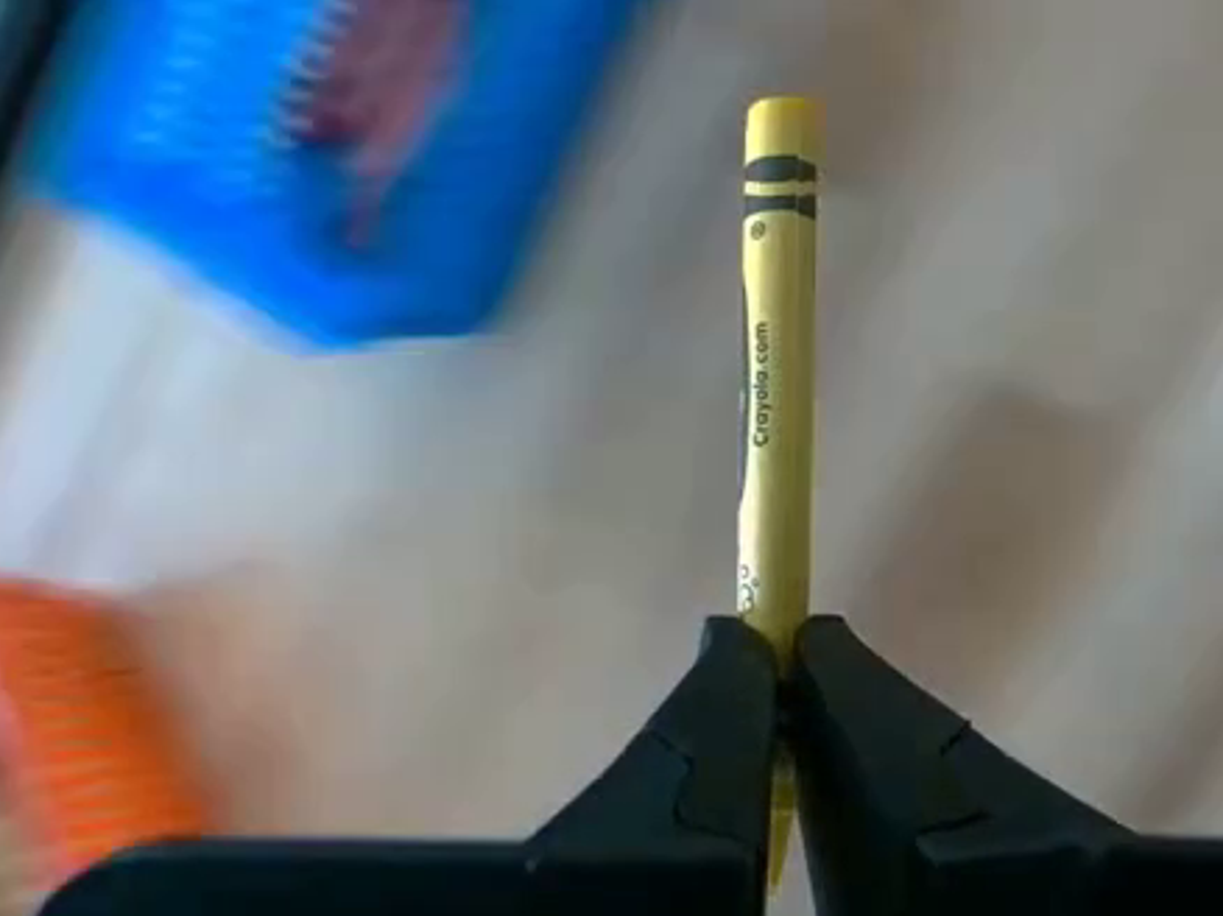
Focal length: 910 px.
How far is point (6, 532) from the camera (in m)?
0.303
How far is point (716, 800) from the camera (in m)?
0.063
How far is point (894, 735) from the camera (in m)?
0.074
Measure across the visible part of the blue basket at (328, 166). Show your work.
Real size ≈ 12.7 cm
Edge pixels: (37, 170), (557, 170)
Size in pixels = 557 - 37 = 520 px
